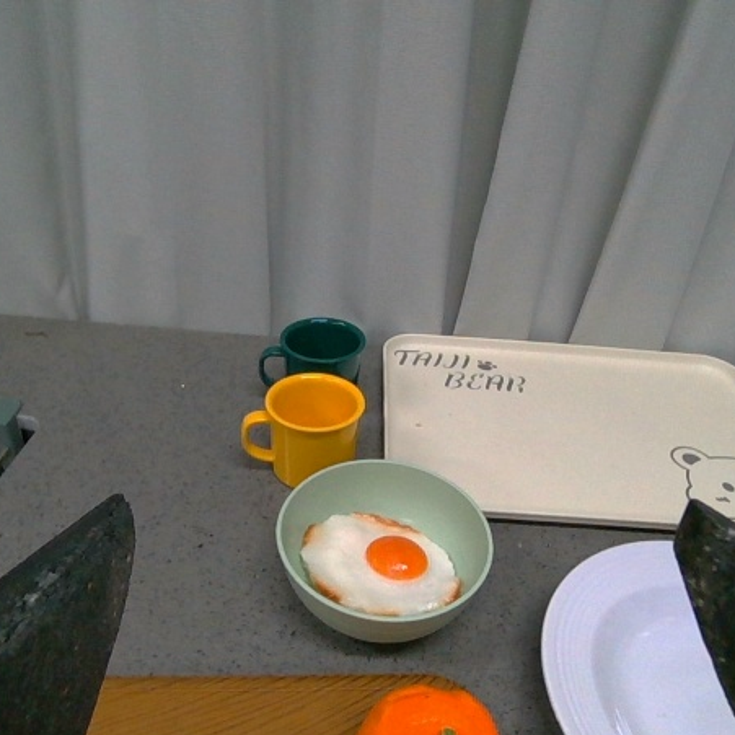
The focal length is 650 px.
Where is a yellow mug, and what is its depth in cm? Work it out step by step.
Location: (313, 411)
Opposite edges: (246, 452), (362, 397)
Span in the image = sqrt((362 - 246)^2 + (452 - 397)^2) = 128 px
Real span: about 10.3 cm
Distance from the camera = focal length * real span / span in the image = 650 * 10.3 / 128 = 52.3 cm
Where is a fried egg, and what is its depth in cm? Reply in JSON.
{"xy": [370, 563], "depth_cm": 42.5}
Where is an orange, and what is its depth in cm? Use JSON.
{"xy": [422, 734], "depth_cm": 28.8}
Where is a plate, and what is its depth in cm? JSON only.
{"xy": [636, 693], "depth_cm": 37.9}
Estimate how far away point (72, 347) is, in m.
0.707
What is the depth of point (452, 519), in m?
0.445
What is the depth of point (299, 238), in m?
0.683
